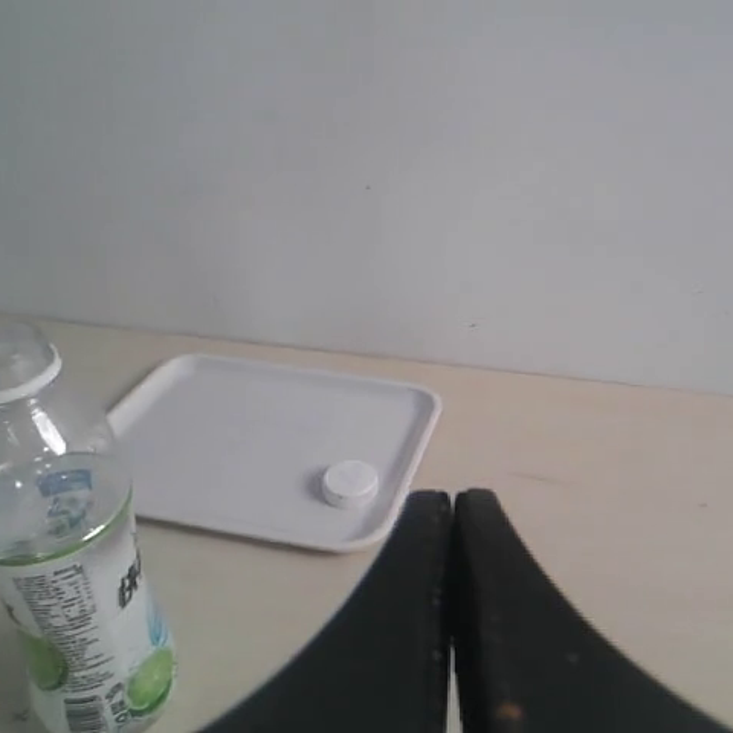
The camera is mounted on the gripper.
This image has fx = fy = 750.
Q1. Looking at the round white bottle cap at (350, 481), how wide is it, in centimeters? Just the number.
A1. 3.9

